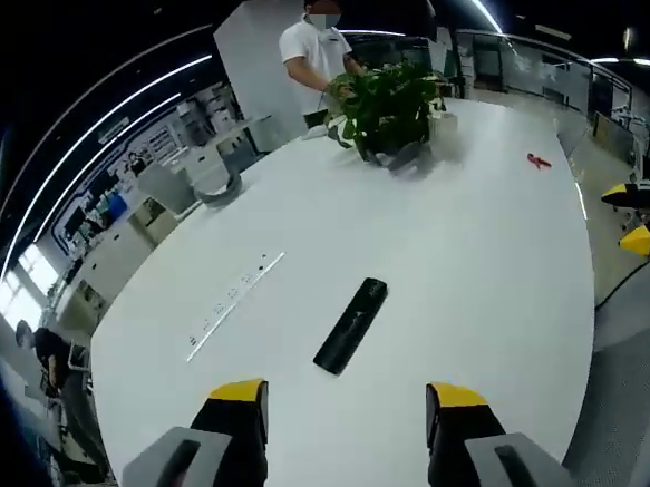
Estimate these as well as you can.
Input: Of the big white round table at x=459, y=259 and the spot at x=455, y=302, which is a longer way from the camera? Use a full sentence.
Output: Of the big white round table at x=459, y=259 and the spot at x=455, y=302, the one farther from the camera is the big white round table at x=459, y=259.
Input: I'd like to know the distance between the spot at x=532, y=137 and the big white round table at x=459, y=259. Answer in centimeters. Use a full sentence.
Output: From the spot at x=532, y=137 to the big white round table at x=459, y=259 it is 77.9 centimeters.
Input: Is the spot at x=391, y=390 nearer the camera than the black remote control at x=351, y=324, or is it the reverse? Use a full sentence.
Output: Of the spot at x=391, y=390 and the black remote control at x=351, y=324, the one in front from the camera's view is the spot at x=391, y=390.
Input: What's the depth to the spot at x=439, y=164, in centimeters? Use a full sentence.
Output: Relative to the camera, the spot at x=439, y=164 sits at a depth of 55.0 centimeters.
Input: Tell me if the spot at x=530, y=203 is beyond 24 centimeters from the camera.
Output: Yes
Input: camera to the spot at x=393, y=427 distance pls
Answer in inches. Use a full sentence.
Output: From the viewpoint of this photo, the spot at x=393, y=427 is 7.7 inches away.
